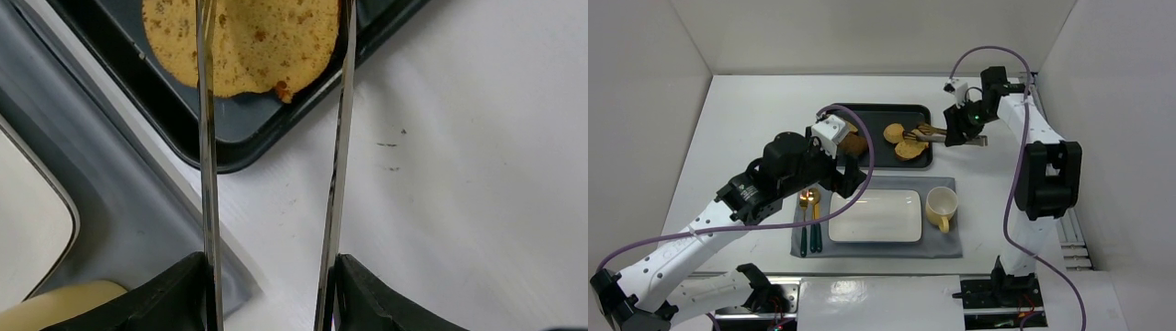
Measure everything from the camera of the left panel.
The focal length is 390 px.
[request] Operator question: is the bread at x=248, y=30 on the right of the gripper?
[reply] no
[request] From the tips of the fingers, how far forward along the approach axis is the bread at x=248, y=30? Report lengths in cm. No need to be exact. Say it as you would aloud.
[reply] twelve centimetres
